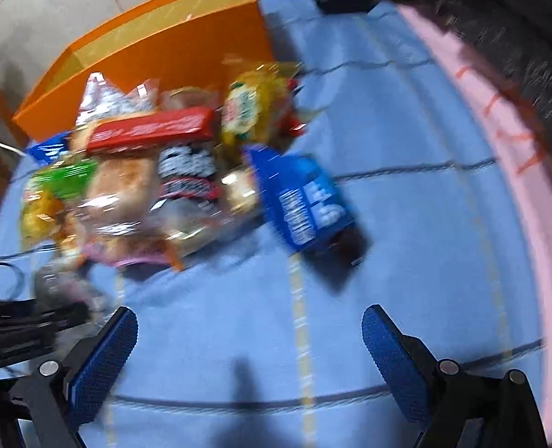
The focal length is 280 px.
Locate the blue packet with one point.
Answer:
[304,201]

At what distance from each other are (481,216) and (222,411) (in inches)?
9.85

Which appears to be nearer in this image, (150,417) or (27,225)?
(150,417)

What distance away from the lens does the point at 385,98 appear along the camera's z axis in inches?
10.44

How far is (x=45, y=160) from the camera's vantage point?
0.796ft

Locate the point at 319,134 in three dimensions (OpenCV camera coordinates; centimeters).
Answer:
(4.2, -8.5, 25.5)

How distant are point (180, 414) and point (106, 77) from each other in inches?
12.58

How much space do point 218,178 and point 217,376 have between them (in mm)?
139

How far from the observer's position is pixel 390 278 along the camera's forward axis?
185 mm

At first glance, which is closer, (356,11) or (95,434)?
(95,434)

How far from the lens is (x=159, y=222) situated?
0.178m

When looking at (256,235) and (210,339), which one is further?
(256,235)

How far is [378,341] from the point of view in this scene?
0.309ft

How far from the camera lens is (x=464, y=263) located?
0.584ft

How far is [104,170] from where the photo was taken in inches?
7.25

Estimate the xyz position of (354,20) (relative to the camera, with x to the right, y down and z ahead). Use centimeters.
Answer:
(13.9, -33.6, 36.5)

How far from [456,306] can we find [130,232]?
238 mm

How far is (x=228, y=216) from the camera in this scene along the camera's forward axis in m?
0.192
